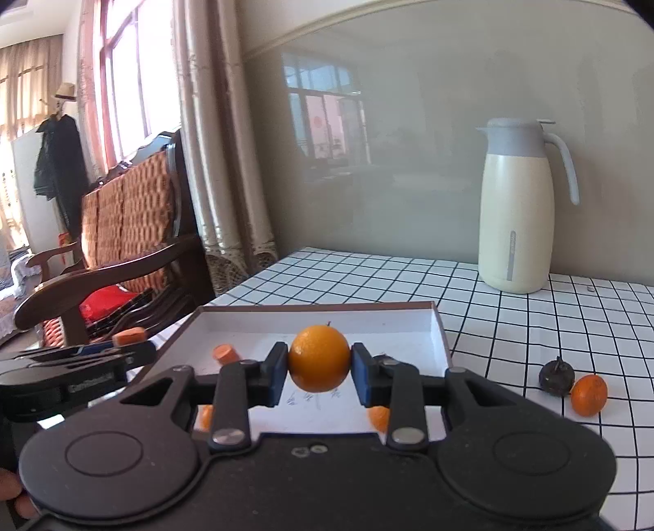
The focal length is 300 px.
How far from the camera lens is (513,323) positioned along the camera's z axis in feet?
1.165

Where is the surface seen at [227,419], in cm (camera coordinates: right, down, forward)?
(-2.1, 3.2, 6.2)

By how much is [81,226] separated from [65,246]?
24.0 cm

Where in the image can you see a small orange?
(589, 394)

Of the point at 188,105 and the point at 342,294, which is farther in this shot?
the point at 188,105

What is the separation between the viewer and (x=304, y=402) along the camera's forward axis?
0.972 ft

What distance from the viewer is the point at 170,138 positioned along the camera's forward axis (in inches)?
33.01

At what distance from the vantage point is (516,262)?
39.4 centimetres

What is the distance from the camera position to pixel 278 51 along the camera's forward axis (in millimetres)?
603

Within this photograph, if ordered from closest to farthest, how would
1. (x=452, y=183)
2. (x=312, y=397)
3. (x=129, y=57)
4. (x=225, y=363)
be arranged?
(x=312, y=397) < (x=225, y=363) < (x=452, y=183) < (x=129, y=57)

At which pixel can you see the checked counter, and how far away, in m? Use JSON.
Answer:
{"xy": [510, 319], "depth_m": 0.364}

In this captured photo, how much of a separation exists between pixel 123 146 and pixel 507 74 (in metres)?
2.034

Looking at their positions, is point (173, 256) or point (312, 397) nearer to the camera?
point (312, 397)

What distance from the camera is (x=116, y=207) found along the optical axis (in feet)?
3.731

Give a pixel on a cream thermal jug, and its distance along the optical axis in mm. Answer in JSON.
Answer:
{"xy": [517, 213], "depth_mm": 372}

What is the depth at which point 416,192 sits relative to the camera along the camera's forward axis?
0.573 metres

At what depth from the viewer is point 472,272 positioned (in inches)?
20.04

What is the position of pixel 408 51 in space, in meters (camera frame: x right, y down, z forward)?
(0.170, -0.438, 0.456)

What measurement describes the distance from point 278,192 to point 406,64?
0.449 m

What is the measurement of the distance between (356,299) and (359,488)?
45.0 centimetres
